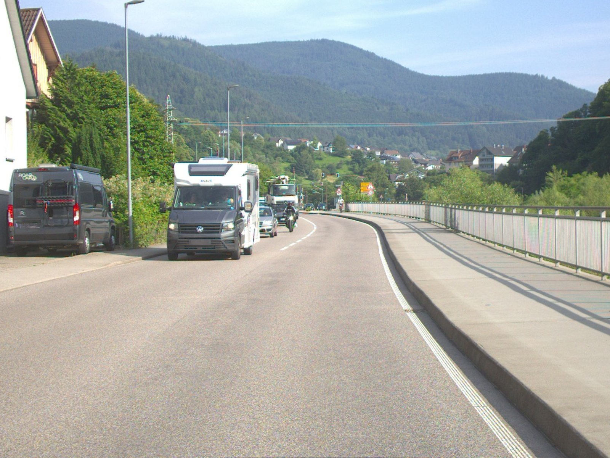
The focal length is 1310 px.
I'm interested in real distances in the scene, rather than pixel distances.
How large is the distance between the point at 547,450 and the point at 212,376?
13.8 feet

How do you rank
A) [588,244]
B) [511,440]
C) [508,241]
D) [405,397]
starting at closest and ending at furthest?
[511,440] → [405,397] → [588,244] → [508,241]

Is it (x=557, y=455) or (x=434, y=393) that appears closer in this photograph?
(x=557, y=455)

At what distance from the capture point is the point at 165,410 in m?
9.85

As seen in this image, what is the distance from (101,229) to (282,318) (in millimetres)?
20630

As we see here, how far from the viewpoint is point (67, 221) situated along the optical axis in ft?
119

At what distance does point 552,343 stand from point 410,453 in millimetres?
4823

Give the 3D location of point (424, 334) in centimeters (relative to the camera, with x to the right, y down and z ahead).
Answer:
(145, 127, 1590)

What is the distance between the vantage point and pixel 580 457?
25.7 ft

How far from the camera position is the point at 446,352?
14.0 m

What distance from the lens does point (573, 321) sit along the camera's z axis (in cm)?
1495

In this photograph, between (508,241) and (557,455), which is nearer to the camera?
(557,455)

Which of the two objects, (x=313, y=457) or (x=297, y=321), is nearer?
(x=313, y=457)

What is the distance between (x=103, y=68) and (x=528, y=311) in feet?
186

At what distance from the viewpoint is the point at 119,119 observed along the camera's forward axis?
224ft

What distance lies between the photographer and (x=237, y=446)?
8.42m

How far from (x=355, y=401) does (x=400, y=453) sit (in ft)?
7.22

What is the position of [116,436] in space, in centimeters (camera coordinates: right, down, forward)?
(-125, 136, 868)

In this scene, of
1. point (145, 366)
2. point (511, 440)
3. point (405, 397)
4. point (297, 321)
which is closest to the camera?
point (511, 440)

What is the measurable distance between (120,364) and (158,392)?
1.92 m

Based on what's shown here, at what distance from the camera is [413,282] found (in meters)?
26.0

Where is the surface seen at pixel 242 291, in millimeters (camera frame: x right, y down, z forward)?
(-1102, 1092, 22979)

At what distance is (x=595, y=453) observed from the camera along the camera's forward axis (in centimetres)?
744
